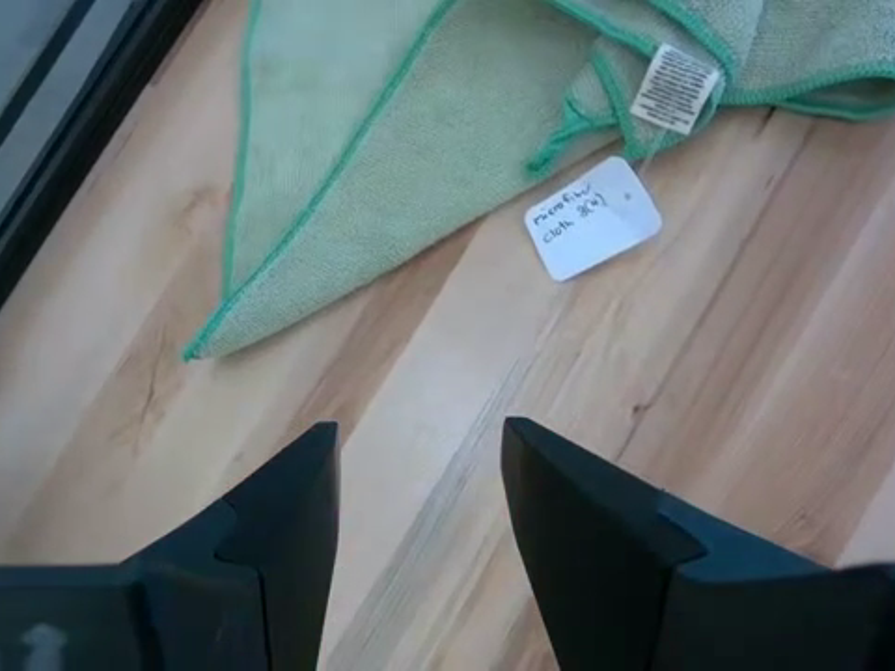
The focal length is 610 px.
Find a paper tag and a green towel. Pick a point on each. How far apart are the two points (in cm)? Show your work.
Paper tag: pixel (599, 217), depth ~ 25.8 cm
Green towel: pixel (424, 103), depth ~ 29.9 cm
Gap across the image ~ 9.6 cm
Depth gap = 29.9 - 25.8 = 4.1 cm
Distance = sqrt(gap across the image**2 + depth gap**2) = sqrt(9.6**2 + 4.1**2) = 10.4 cm
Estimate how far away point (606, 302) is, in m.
0.250
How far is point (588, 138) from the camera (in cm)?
26.6
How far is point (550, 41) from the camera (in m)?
0.287
